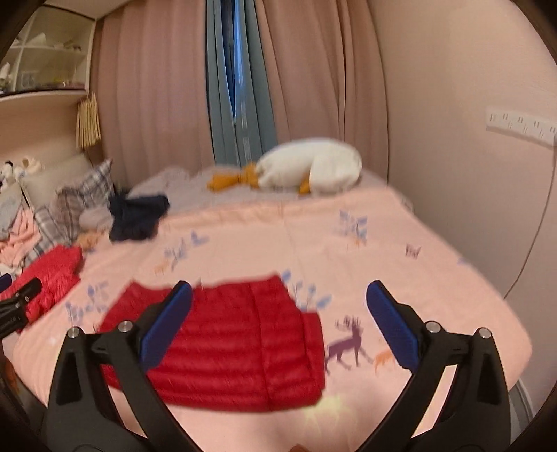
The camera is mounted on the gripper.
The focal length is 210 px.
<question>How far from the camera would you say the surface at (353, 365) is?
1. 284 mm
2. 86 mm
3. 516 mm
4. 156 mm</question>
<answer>1</answer>
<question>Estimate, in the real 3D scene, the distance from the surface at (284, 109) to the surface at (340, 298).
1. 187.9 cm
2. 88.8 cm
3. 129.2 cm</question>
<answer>3</answer>
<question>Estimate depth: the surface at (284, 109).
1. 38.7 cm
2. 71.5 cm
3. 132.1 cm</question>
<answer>3</answer>
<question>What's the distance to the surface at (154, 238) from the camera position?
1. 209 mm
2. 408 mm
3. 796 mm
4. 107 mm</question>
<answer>3</answer>
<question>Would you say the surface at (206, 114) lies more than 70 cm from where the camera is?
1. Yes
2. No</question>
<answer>1</answer>
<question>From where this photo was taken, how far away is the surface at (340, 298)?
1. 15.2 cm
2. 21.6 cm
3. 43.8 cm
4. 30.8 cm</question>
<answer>3</answer>
